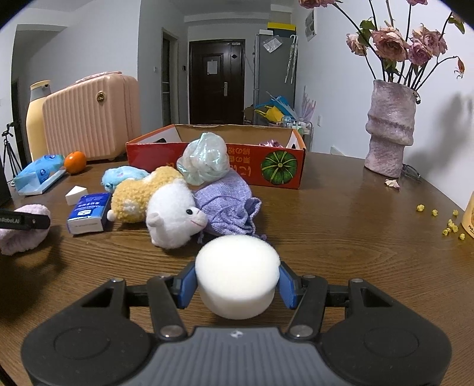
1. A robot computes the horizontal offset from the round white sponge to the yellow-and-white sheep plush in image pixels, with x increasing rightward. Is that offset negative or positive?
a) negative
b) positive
a
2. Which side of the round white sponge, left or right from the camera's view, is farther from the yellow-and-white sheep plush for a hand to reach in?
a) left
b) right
b
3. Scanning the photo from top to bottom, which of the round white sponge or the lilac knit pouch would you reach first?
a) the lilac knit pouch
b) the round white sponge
a
